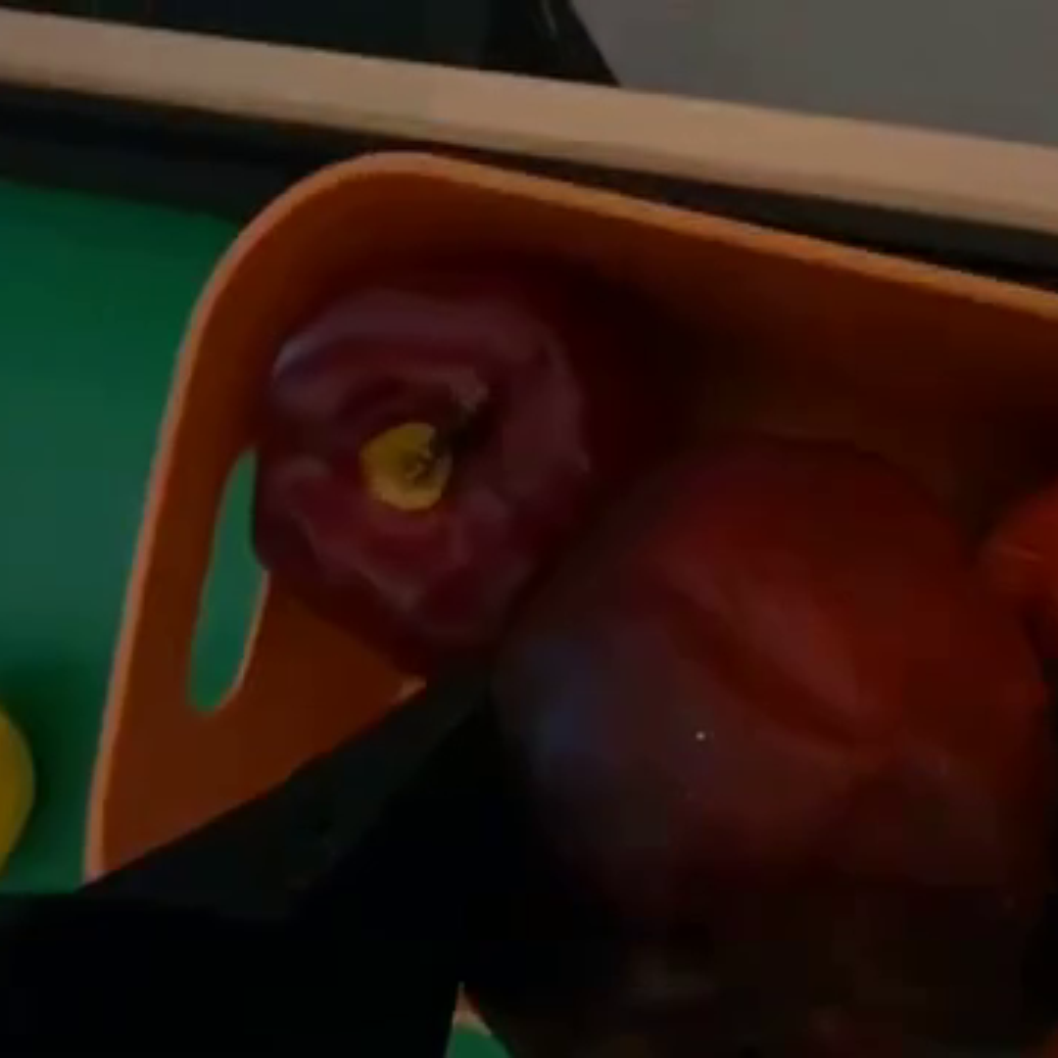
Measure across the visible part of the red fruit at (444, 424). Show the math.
True span ~ 6.1 cm
Edge pixels: (302, 596), (567, 277)
Span in the image = sqrt((567 - 302)**2 + (596 - 277)**2) = 415 px
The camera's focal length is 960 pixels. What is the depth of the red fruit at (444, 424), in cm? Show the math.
Depth = focal length * true span / span in the image = 960 * 6.1 / 415 = 14.1 cm
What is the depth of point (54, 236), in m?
0.232
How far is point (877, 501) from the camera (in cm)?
9.8
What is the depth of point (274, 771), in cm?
17.9
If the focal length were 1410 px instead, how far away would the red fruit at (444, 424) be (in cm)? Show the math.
Depth = focal length * true span / span in the image = 1410 * 6.1 / 415 = 20.7 cm
